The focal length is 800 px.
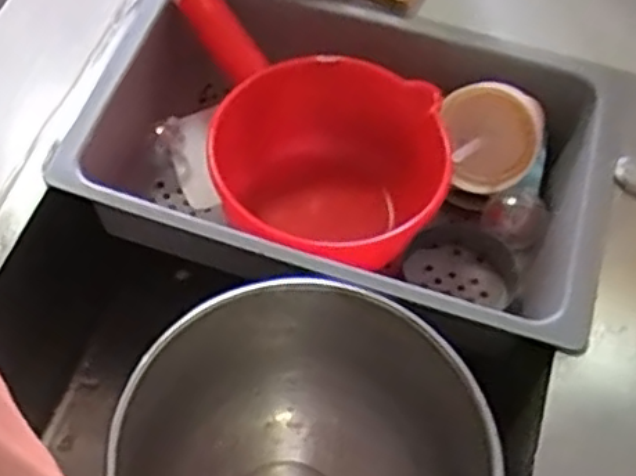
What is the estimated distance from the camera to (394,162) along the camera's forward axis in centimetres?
65.8

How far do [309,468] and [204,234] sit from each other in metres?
0.235

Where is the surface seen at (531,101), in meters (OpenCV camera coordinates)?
(0.156, -0.101, 0.628)

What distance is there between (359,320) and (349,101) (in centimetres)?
19.0

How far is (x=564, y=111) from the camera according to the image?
647 mm

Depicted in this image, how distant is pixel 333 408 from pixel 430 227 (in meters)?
0.169

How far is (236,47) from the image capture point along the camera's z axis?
0.645 metres

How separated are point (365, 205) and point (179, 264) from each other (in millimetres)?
190

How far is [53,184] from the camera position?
1.805 feet

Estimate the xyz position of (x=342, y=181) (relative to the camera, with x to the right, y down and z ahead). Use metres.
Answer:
(0.019, -0.046, 0.684)

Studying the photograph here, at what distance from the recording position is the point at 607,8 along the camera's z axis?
72.7 centimetres

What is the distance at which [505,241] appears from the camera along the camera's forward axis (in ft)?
2.110

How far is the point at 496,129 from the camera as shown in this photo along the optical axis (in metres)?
0.631

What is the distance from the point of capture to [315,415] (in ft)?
2.110

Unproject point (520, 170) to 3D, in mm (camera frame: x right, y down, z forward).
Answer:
(151, -50, 635)

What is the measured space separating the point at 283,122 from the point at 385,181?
10.0 centimetres

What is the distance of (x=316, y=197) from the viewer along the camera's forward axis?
2.280 ft
